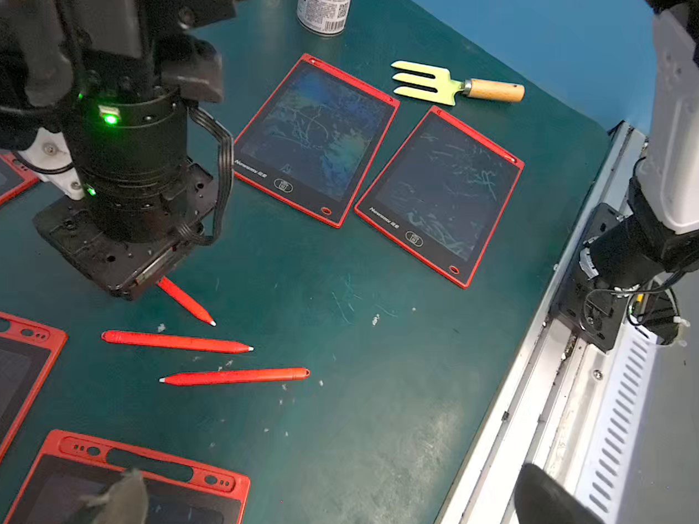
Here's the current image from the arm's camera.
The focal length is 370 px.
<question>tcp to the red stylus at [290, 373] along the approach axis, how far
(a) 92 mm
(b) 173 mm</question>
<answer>(b)</answer>
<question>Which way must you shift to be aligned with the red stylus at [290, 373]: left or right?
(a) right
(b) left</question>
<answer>(b)</answer>
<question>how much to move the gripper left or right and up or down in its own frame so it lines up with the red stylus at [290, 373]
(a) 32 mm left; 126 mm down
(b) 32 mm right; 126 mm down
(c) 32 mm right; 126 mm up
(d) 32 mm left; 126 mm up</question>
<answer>(a)</answer>
